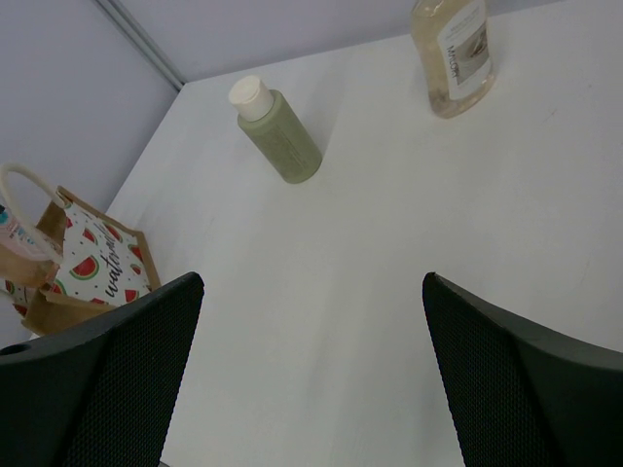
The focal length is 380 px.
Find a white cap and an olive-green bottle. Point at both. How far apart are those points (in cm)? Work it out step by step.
White cap: pixel (251, 97), depth ≈ 45.4 cm
Olive-green bottle: pixel (267, 119), depth ≈ 47.2 cm
Gap across the image ≈ 2.6 cm
Depth gap = 47.2 − 45.4 = 1.8 cm
Distance = √(gap across the image² + depth gap²) = √(2.6² + 1.8²) = 3.2 cm
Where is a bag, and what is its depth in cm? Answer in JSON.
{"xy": [107, 269], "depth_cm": 47.7}
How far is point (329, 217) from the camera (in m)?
0.505
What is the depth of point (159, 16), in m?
0.769
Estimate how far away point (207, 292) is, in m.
0.537
